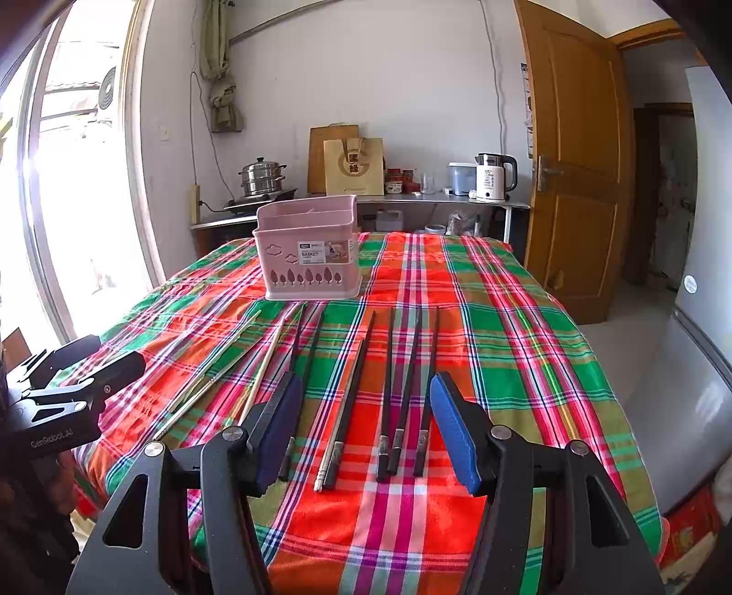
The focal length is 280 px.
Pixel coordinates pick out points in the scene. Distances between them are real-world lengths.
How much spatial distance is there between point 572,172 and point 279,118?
1.77 metres

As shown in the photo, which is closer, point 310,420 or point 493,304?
point 310,420

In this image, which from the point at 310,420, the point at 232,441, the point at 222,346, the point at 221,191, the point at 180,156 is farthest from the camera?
the point at 221,191

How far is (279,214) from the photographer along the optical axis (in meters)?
0.45

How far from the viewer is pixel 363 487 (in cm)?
16.5

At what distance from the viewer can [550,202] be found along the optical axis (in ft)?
3.67

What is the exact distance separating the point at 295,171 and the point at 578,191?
5.591 feet

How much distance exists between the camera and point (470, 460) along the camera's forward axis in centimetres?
6.7

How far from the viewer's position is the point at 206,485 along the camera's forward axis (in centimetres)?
5.0

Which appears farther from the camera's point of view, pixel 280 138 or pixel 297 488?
pixel 280 138

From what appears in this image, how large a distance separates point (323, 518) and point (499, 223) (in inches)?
66.50

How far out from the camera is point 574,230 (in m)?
1.17

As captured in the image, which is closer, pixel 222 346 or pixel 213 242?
pixel 222 346

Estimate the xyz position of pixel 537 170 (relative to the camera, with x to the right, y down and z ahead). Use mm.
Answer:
(843, -664, 1060)

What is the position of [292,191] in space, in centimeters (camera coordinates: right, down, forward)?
(-43.4, -70.4, 157.8)

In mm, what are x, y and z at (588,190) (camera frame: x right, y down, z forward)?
(1210, -628, 1056)

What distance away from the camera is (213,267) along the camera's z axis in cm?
58.1

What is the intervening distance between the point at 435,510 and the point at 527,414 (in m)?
0.12

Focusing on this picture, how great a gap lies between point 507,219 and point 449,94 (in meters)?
0.88

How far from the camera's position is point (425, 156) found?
59.26 inches

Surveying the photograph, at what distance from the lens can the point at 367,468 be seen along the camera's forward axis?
17.9 cm

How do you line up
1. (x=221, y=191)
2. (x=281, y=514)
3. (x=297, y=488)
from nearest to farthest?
(x=281, y=514) → (x=297, y=488) → (x=221, y=191)

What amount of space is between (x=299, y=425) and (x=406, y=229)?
159.9cm
